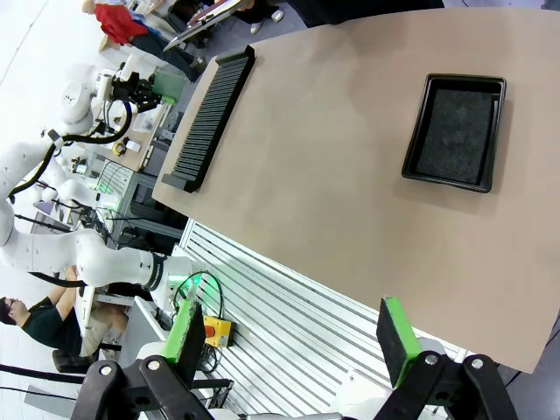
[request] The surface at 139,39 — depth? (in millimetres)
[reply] The surface at 139,39 sits about 2898 mm away.
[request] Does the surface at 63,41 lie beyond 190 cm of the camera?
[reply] Yes.
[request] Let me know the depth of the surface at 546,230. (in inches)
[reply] Maybe 11.9 in.
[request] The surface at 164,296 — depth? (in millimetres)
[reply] About 974 mm from the camera.
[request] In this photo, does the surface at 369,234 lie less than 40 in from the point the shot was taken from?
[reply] Yes.
